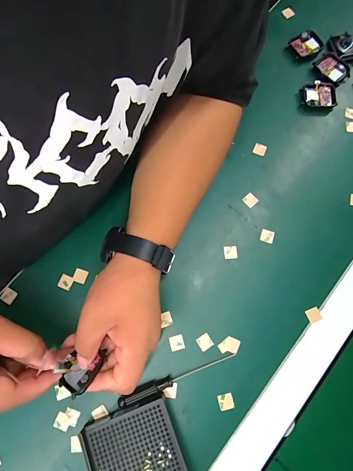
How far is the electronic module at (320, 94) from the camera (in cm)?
39.7
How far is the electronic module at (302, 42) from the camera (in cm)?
41.7
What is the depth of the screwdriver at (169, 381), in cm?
31.4
